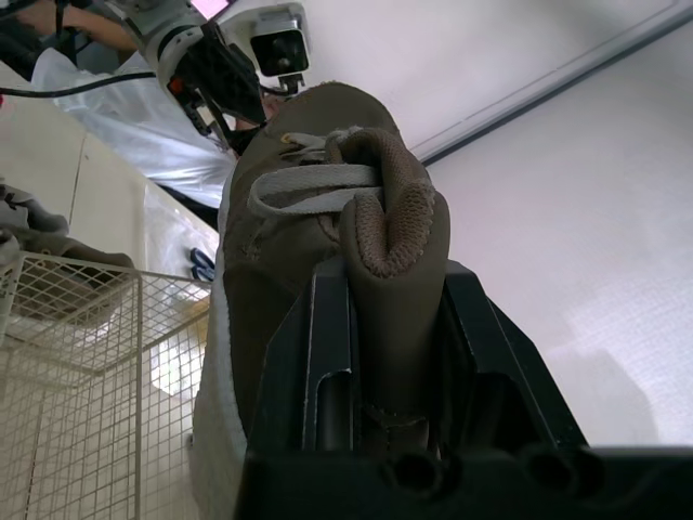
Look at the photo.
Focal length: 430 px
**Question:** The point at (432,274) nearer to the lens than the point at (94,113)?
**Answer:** Yes

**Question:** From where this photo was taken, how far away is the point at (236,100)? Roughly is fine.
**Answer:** 32 centimetres

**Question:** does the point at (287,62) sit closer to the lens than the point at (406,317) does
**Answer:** No

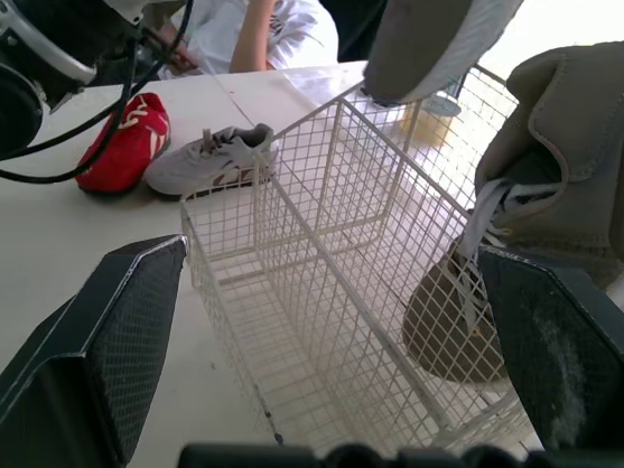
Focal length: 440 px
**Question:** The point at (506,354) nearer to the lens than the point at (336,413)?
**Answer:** Yes

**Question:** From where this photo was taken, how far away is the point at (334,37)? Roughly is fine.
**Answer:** 101 centimetres

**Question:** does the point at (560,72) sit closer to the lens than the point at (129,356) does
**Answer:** No

